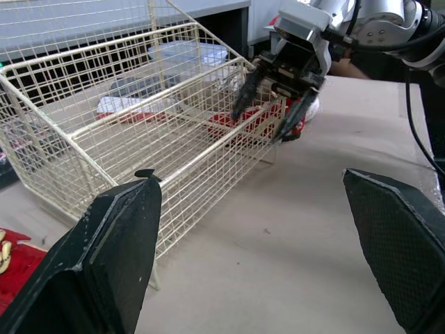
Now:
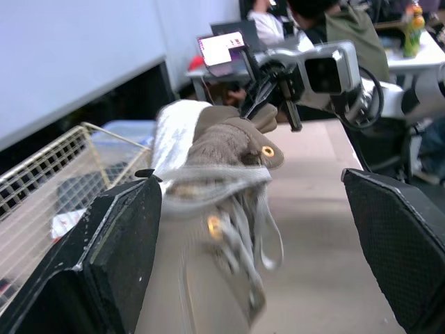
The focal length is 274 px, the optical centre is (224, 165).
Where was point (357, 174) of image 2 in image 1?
on the gripper
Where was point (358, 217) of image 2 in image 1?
on the gripper
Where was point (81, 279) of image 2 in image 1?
on the gripper
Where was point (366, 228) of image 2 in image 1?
on the gripper
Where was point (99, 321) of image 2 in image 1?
on the gripper
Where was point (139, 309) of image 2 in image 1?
on the gripper
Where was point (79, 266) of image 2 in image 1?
on the gripper
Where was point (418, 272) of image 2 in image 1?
on the gripper
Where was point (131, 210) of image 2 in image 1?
on the gripper
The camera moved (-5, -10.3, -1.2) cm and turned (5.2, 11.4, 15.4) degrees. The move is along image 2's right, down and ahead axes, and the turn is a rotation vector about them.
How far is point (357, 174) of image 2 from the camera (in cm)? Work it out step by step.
In image 1: it moves with the camera, so can't triangulate
Depth ≈ 8.9 cm
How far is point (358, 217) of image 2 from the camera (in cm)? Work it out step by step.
In image 1: it moves with the camera, so can't triangulate
Depth ≈ 9.2 cm
